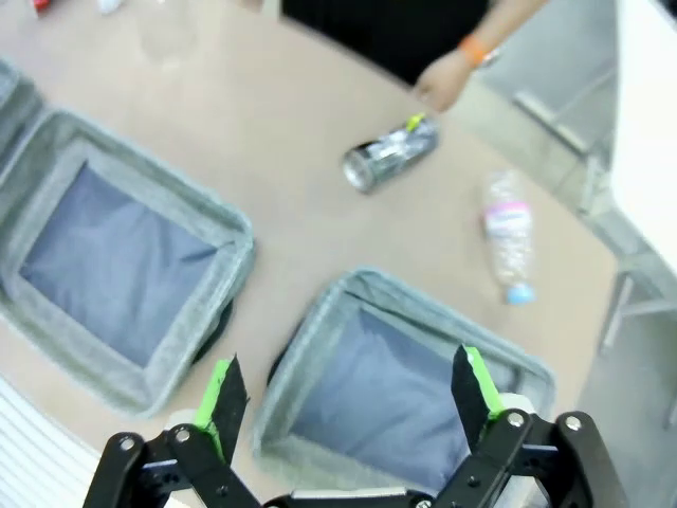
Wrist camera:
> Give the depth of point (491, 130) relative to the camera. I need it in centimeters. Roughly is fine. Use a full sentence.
The z-distance from the camera to point (491, 130) is 161 cm.
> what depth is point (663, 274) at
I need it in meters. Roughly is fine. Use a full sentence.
The range from the camera to point (663, 274) is 1.57 m.
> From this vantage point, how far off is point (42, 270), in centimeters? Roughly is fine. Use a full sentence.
Measured from the camera, point (42, 270) is 36 cm away.
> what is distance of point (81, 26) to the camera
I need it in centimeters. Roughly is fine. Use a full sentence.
From the viewpoint of this photo, point (81, 26) is 42 cm away.
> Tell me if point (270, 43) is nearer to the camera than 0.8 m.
yes
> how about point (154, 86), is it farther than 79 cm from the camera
no
